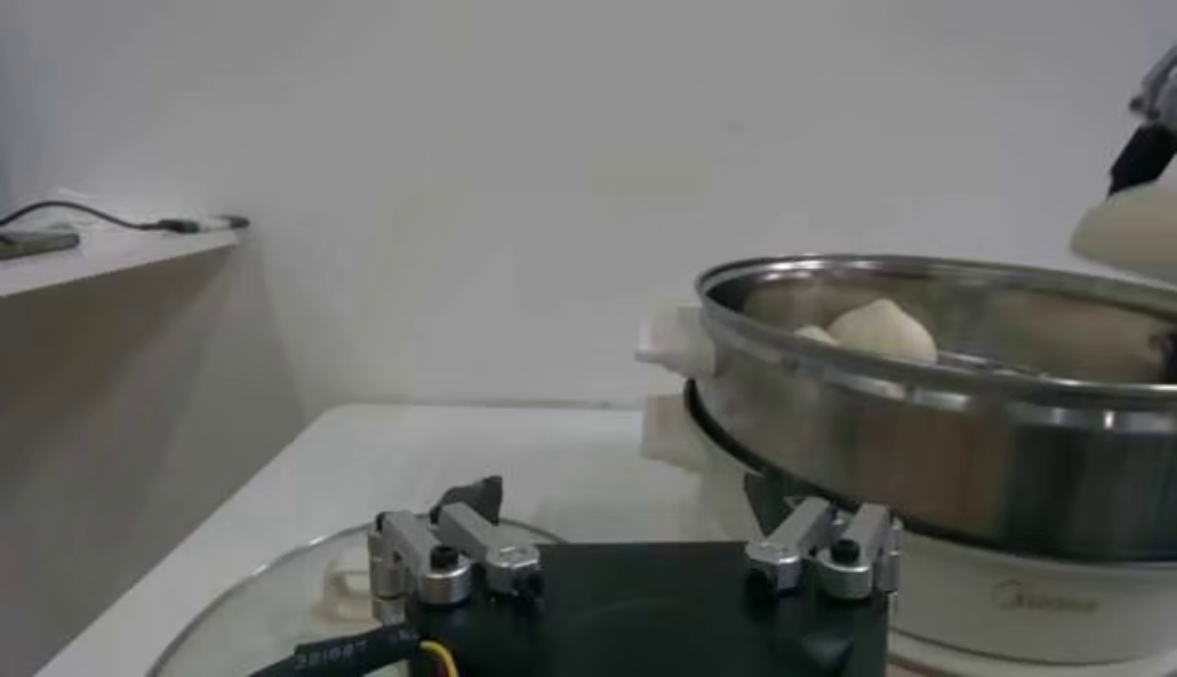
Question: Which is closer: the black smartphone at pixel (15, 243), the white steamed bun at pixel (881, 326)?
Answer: white steamed bun

